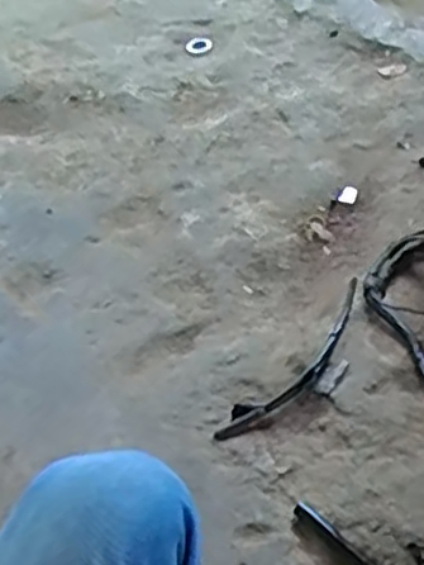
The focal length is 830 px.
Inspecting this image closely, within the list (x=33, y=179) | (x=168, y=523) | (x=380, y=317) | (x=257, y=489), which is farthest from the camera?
(x=33, y=179)

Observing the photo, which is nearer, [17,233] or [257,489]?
[257,489]

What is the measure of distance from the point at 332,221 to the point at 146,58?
0.53m

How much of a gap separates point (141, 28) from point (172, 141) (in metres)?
0.35

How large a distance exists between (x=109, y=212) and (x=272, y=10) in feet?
1.83

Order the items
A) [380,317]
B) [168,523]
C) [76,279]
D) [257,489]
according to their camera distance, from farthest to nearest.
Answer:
[76,279], [380,317], [257,489], [168,523]

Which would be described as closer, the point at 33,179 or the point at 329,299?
the point at 329,299

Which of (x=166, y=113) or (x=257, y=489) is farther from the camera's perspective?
(x=166, y=113)

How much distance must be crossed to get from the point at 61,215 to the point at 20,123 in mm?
271

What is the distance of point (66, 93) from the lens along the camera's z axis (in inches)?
57.59

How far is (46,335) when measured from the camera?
1.07 meters

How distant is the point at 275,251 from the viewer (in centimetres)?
113.4

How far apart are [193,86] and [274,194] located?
30.5cm

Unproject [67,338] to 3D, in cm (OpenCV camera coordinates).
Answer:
(-17.6, 7.1, 106.0)

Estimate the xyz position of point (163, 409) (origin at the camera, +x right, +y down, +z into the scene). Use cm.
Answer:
(-5.4, 14.7, 96.4)

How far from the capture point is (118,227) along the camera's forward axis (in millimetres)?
1198

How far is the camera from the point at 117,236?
1.19 m

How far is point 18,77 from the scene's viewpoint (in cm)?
149.4

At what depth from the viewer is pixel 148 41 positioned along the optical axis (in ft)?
4.98

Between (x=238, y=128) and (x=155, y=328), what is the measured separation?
0.40 m

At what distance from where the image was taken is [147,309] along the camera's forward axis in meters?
1.08

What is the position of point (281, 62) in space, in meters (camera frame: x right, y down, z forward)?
(0.119, -0.369, 1.415)

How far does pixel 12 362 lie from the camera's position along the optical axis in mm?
1053
